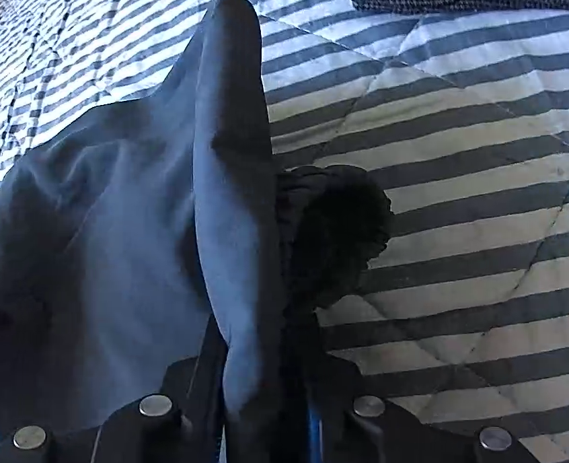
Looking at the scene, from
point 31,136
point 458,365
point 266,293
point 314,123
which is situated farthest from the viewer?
point 31,136

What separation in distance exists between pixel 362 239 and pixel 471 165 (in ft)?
0.198

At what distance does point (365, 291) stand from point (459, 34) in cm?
13.1

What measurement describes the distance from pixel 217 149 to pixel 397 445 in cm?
8.5

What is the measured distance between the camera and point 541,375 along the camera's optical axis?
0.401ft

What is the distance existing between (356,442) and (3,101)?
52.1 cm

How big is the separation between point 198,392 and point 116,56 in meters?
0.307

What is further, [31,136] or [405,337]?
[31,136]

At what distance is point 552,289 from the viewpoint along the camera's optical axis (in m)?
0.129

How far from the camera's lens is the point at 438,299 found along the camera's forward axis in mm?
148

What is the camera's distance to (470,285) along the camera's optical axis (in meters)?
0.144

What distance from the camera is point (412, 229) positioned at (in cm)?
16.0

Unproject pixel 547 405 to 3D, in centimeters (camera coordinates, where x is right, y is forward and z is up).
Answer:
(9.4, 11.7, -6.2)

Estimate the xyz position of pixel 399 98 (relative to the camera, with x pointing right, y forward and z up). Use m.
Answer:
(0.053, 0.179, 0.060)

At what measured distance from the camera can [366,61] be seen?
0.193 metres

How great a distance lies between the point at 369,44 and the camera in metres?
0.195

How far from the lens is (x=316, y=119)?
19.6 cm

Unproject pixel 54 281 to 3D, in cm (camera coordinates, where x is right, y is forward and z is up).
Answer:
(-11.8, 19.2, -2.7)

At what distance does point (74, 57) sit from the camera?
1.124 feet

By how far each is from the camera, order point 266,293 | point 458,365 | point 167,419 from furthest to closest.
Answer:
point 458,365, point 266,293, point 167,419

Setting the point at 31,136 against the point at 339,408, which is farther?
the point at 31,136
